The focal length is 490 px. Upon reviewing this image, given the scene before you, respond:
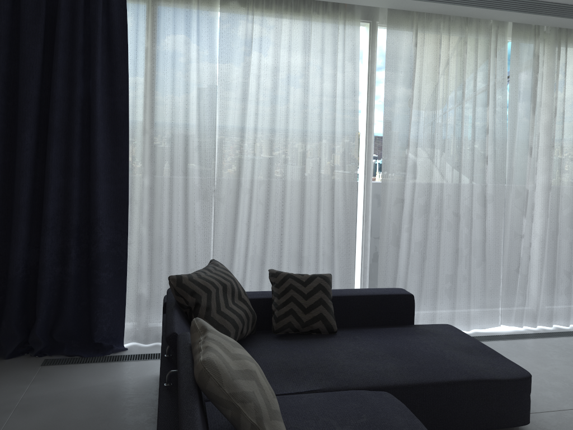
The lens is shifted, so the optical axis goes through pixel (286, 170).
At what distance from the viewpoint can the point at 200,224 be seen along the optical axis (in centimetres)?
361

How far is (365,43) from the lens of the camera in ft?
13.1

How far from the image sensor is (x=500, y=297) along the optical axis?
13.6 feet

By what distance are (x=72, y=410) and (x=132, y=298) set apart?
997 mm

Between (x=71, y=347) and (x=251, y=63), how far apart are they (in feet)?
7.76

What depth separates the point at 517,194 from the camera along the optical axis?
417 cm

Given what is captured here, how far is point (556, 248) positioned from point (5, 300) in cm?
427

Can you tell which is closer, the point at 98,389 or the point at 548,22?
the point at 98,389

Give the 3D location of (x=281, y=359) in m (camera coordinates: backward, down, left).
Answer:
(-2.53, 0.96, 0.02)

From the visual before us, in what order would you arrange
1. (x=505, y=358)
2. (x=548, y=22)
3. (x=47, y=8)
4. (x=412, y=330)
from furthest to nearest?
(x=548, y=22), (x=47, y=8), (x=412, y=330), (x=505, y=358)

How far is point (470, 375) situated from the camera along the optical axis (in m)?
2.49

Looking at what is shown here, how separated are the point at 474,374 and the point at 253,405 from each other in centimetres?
140

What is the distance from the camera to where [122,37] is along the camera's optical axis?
3393 millimetres

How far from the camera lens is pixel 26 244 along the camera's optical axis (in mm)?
3273

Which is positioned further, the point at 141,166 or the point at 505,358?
the point at 141,166

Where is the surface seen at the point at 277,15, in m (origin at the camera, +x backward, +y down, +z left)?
(-3.67, -1.15, 0.06)

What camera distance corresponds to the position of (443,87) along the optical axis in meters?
3.98

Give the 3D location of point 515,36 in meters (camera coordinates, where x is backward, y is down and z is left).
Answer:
(-4.11, -1.12, -1.90)

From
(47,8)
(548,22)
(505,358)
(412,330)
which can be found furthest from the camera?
(548,22)

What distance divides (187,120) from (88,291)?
1371 millimetres

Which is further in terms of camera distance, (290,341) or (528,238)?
(528,238)

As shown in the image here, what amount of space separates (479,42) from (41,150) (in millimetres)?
3454

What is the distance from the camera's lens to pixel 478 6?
3658 millimetres
